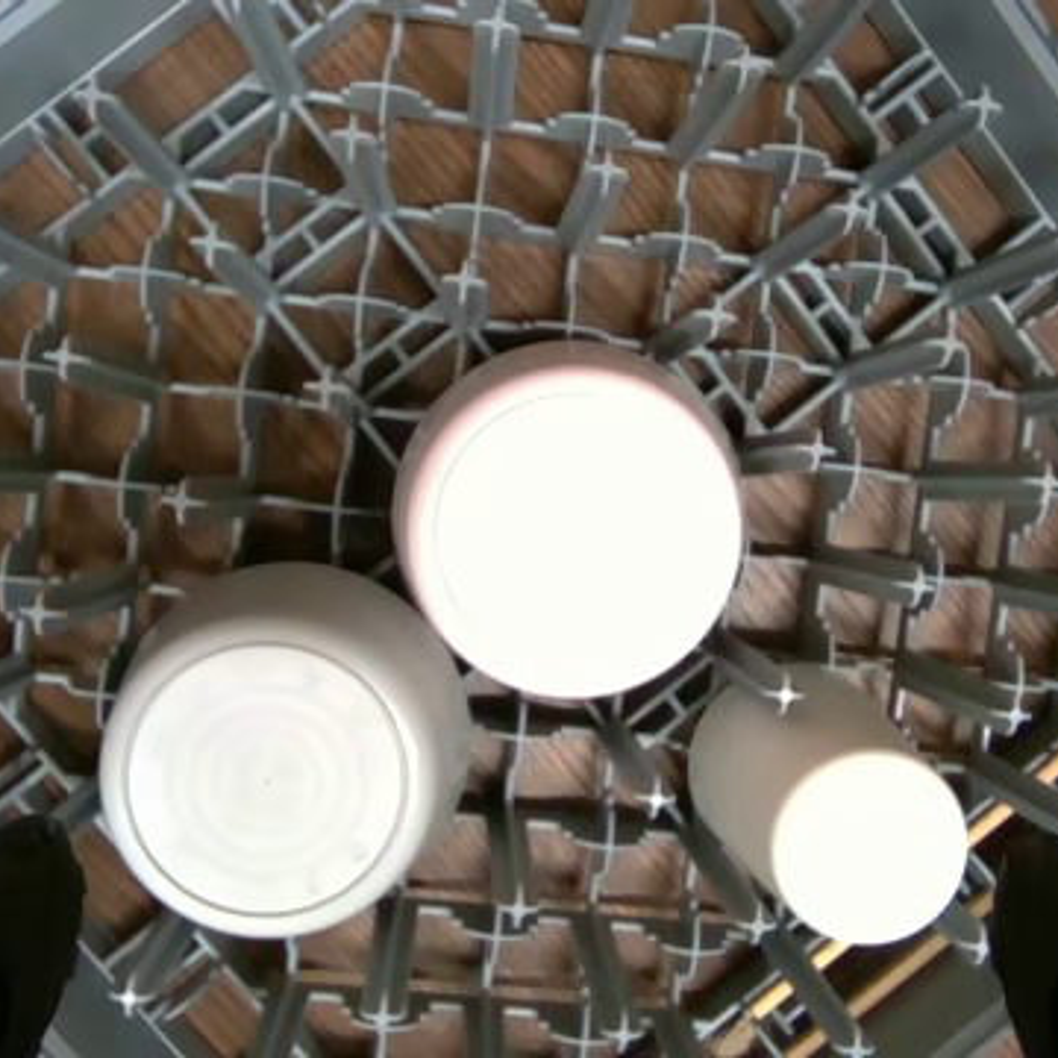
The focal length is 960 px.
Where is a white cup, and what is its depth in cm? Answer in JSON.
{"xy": [286, 724], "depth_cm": 27.8}
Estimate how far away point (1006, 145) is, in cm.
36.7
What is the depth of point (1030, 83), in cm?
33.5
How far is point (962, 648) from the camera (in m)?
0.389
